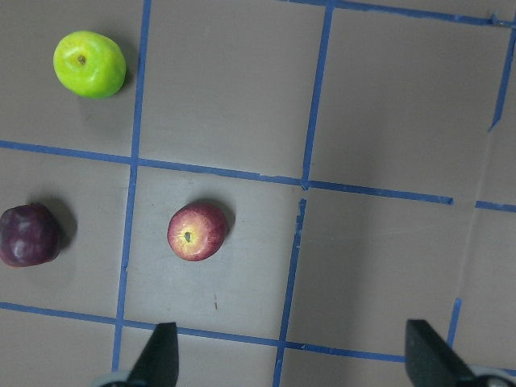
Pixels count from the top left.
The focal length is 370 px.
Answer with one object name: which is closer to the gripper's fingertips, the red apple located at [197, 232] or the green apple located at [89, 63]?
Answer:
The red apple.
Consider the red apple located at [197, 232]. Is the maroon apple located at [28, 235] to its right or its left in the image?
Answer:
Left.
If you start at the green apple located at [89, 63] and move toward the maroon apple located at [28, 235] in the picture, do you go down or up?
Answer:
Down.
